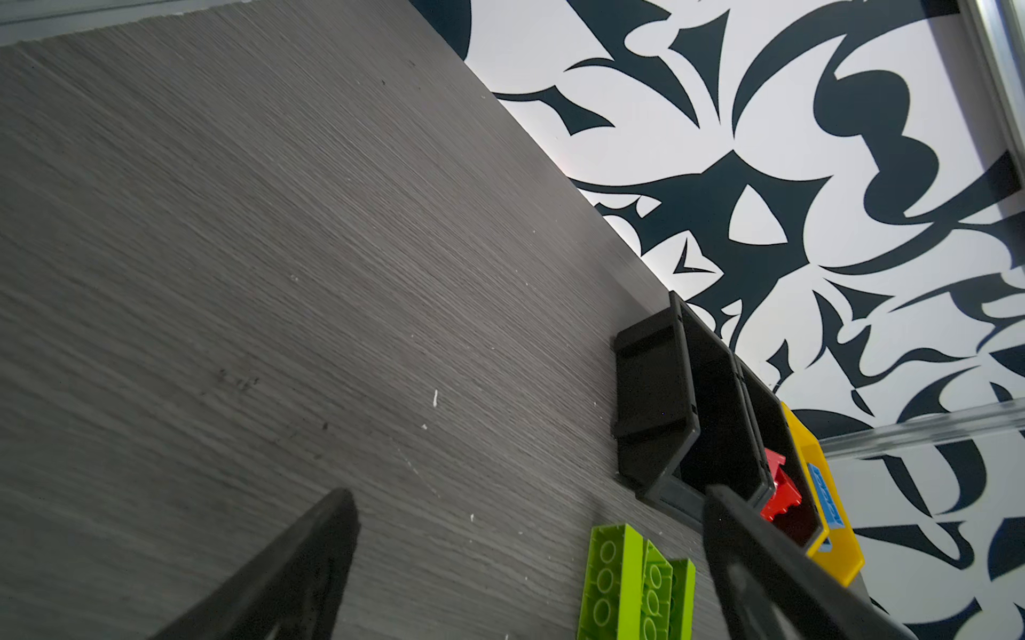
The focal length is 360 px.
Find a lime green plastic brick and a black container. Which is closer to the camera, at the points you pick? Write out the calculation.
Lime green plastic brick: pixel (610, 612), depth ≈ 21.6 cm
Black container: pixel (798, 523), depth ≈ 36.6 cm
Comparison: 21.6 < 36.6
Closer to the camera: lime green plastic brick
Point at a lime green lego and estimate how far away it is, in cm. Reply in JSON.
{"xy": [656, 576], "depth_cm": 25.9}
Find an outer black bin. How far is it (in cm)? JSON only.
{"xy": [685, 432], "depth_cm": 27.0}
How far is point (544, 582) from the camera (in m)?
0.22
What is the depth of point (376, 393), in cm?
20.0
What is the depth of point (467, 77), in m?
0.43
